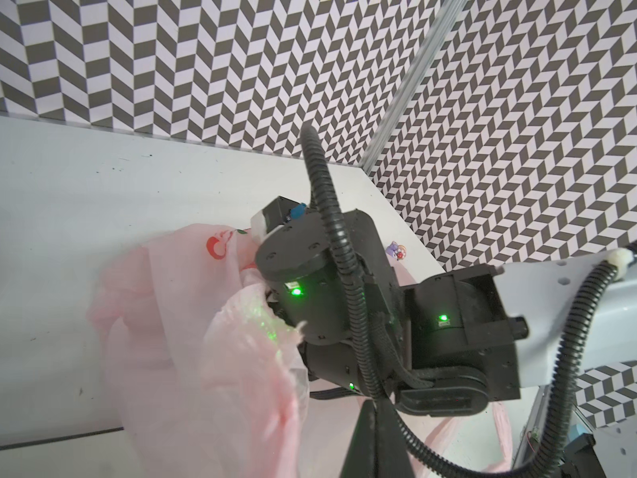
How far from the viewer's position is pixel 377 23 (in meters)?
0.565

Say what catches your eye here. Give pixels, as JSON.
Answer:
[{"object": "bag", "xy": [206, 351]}]

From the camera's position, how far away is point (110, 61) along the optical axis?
43.6cm

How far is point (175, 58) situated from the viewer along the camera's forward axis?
0.465m

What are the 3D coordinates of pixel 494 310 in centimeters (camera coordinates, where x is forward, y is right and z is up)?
(14.6, 10.9, -4.1)

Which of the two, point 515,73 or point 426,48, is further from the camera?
point 426,48

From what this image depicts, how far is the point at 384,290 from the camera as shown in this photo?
0.500ft

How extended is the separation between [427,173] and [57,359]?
28.34 inches

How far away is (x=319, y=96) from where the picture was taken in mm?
618

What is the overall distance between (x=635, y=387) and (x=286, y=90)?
900 mm

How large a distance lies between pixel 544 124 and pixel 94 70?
2.463 ft

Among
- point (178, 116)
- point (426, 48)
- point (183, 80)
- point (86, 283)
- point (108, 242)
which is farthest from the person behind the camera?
point (426, 48)

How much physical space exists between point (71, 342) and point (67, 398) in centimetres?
4.5

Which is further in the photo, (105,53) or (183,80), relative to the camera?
(183,80)

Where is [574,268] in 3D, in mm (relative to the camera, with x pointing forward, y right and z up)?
(121, 138, -14)

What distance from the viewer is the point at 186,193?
44.0 cm

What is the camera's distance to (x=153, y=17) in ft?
1.394

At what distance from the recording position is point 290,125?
2.075ft
